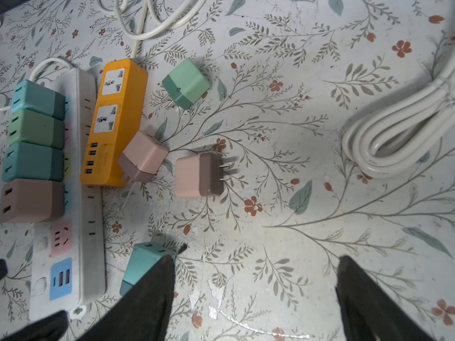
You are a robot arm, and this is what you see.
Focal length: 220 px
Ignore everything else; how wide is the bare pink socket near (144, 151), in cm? About 4.5 centimetres.
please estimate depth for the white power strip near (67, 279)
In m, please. About 0.237 metres.
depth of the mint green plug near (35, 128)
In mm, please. About 268 millimetres.
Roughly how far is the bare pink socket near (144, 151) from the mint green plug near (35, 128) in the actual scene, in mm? About 148 millimetres.
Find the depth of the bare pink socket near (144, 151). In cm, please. About 25.2 centimetres.
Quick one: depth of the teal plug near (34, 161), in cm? About 25.3 centimetres.
